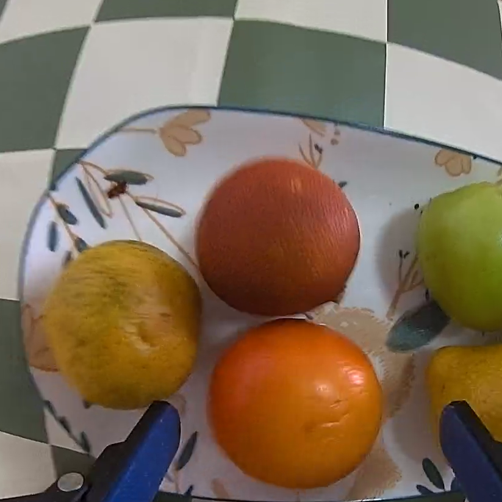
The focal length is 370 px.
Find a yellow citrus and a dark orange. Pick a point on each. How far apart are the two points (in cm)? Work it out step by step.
Yellow citrus: at (121, 325), depth: about 10.0 cm
Dark orange: at (278, 235), depth: about 10.6 cm
Gap in the image plane: about 5.3 cm
Depth gap = 10.6 - 10.0 = 0.6 cm
Distance = sqrt(gap in the image plane^2 + depth gap^2) = sqrt(5.3^2 + 0.6^2) = 5.3 cm
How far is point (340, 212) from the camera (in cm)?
11.2
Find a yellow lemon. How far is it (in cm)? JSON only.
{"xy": [499, 393], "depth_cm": 12.5}
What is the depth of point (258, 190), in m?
0.107
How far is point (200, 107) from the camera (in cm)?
12.7
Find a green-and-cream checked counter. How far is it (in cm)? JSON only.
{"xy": [305, 64], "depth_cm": 15.6}
